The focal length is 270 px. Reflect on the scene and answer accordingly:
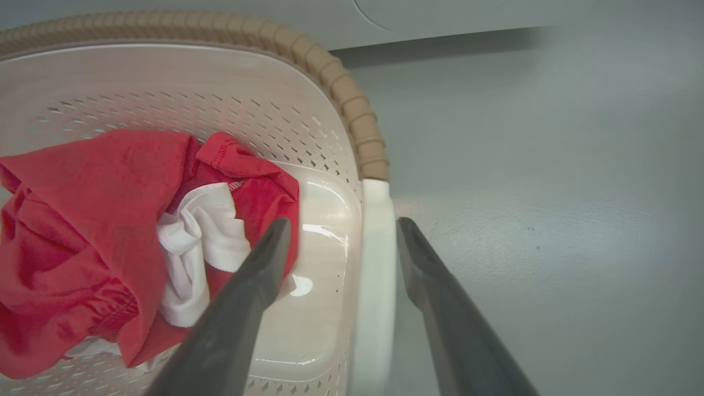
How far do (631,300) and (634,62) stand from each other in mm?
183

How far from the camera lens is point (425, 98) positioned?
0.239 m

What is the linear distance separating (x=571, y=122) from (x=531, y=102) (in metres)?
0.034

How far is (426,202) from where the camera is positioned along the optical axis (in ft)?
0.749

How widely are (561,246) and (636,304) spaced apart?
0.063 m

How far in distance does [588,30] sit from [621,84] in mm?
52

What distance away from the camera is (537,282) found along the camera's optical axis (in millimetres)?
205

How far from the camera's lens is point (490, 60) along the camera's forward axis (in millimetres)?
228

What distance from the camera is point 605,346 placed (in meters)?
0.189

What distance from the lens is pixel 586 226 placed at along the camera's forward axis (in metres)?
0.201

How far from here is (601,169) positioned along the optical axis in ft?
0.659

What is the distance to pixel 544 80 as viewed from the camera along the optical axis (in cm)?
21.6

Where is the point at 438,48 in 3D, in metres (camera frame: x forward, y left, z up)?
(0.240, -0.077, 0.152)

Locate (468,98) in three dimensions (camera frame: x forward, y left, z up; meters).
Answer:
(0.231, -0.099, 0.103)

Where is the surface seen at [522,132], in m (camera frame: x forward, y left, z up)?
(0.218, -0.137, 0.070)

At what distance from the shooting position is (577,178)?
0.205m

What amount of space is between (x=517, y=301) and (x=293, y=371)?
17.4cm

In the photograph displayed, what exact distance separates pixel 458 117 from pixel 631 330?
204 mm
